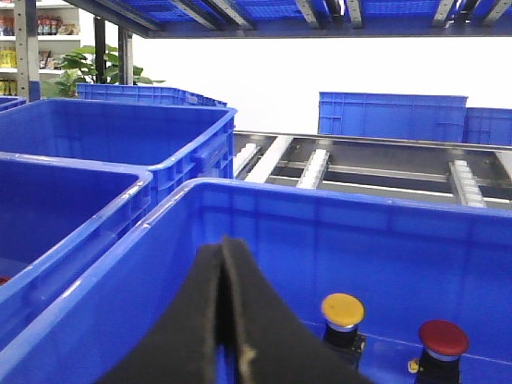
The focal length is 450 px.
**Question:** Tell me if the yellow cap at x=342, y=309 would slide into a 80 millimeters opening without touching the sides. Reply YES or NO.
**Answer:** YES

**Question:** What's the z-distance of the yellow cap at x=342, y=309 from the camera (millimeters)? Digits only.
**Answer:** 421

